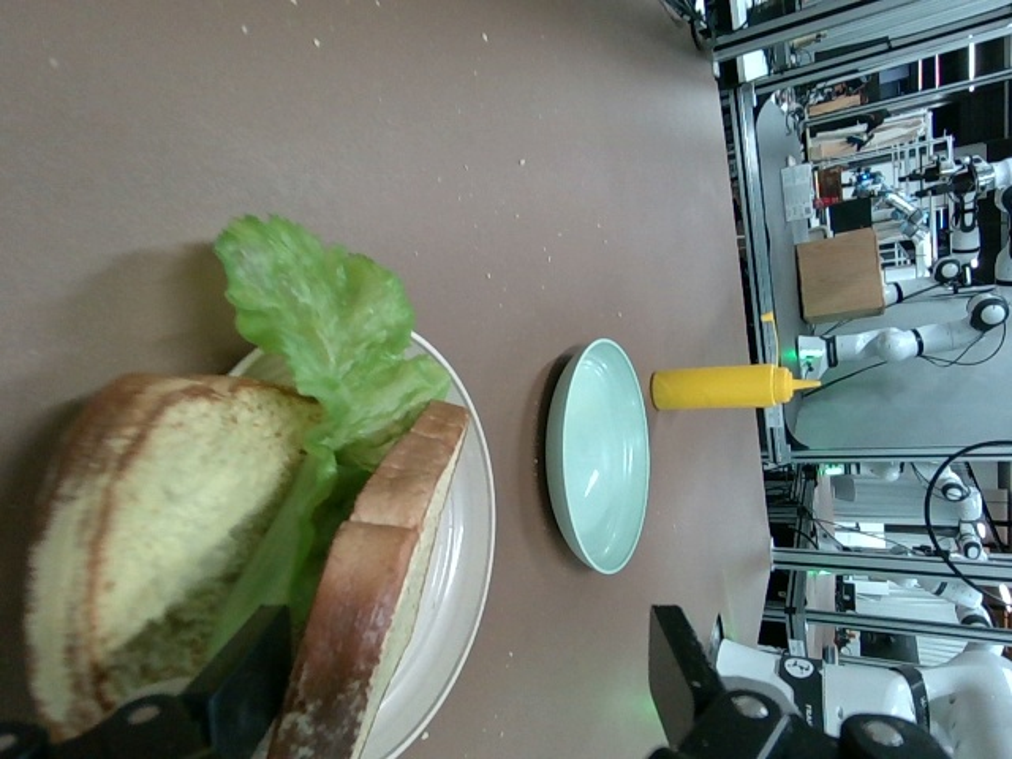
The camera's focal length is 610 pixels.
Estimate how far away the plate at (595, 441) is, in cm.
50.7
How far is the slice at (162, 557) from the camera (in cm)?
16.6
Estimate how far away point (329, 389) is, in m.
0.214
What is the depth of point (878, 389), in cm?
241.0
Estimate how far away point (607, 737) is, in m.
0.544
